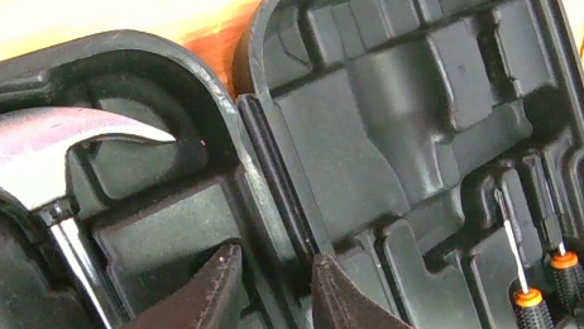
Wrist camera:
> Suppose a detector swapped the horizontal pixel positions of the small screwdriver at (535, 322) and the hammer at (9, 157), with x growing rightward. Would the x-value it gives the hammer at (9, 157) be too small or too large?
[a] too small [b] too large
b
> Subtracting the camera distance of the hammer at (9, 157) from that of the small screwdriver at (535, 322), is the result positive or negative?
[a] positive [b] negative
a
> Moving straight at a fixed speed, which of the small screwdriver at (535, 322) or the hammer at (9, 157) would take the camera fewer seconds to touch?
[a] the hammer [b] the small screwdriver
a
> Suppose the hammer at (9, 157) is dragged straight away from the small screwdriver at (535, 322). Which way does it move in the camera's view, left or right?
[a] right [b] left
b
